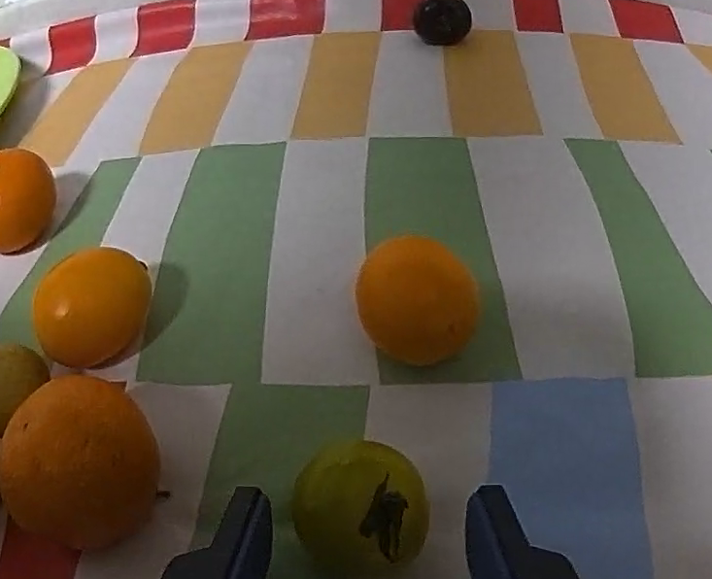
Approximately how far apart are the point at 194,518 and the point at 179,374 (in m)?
0.04

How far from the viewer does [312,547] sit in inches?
4.46

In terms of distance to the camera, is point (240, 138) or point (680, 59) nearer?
point (240, 138)

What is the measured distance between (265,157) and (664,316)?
15.5cm

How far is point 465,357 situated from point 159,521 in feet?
0.30

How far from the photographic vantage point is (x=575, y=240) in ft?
0.61

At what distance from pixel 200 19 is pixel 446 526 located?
1.005ft

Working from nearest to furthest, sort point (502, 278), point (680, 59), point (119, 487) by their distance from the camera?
point (119, 487)
point (502, 278)
point (680, 59)

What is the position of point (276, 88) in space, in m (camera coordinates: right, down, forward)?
(-0.037, -0.094, 0.267)

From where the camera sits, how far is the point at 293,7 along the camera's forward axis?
31.4cm

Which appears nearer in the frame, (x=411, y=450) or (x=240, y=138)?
(x=411, y=450)

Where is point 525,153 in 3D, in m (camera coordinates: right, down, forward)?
(0.065, -0.053, 0.220)

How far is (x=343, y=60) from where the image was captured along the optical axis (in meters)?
0.28

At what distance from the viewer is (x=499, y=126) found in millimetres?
233

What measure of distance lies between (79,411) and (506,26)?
0.941 ft

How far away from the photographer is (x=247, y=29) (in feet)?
1.03

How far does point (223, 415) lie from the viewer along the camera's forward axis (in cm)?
15.2

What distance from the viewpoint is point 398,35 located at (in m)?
0.30

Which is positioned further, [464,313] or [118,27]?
[118,27]

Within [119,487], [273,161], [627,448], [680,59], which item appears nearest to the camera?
[119,487]

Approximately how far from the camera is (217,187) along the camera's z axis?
219 millimetres

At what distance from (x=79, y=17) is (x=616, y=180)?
1.062 ft

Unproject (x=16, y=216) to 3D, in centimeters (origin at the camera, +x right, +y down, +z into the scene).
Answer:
(-12.2, -2.9, 19.1)
